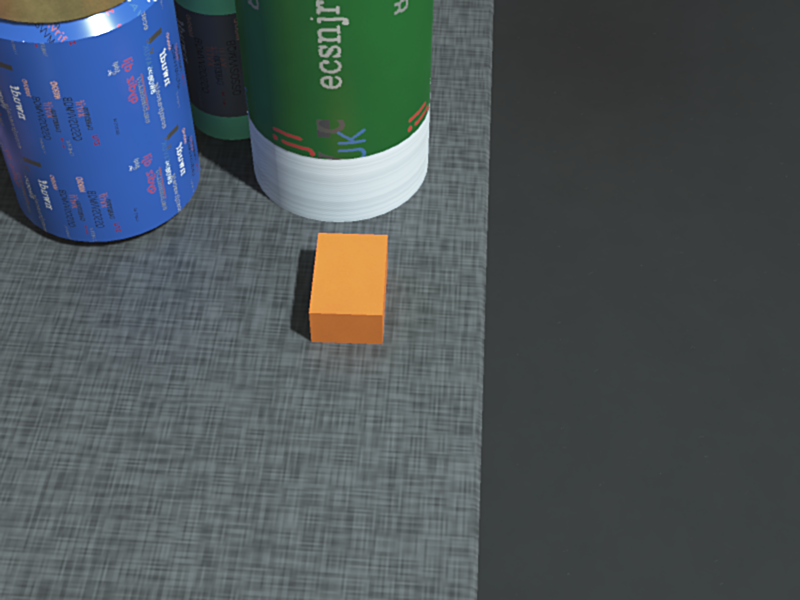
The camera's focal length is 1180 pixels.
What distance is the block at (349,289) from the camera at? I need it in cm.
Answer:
51.6 cm
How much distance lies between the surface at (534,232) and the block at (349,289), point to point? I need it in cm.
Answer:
101.6 cm
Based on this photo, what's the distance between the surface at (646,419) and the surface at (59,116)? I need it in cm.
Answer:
94.4 cm
